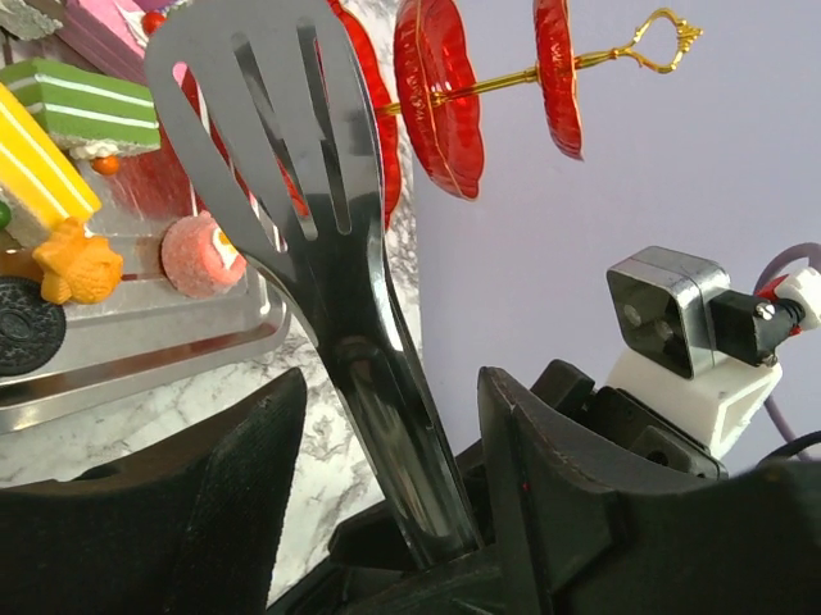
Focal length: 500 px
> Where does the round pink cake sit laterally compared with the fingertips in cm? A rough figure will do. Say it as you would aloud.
Thirteen centimetres to the left.
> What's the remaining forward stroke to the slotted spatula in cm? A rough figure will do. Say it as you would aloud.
Three centimetres.
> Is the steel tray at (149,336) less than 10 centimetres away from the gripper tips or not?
No.
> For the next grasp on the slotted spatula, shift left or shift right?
Left.
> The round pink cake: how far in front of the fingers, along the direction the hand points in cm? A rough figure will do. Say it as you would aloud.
Fifteen centimetres.
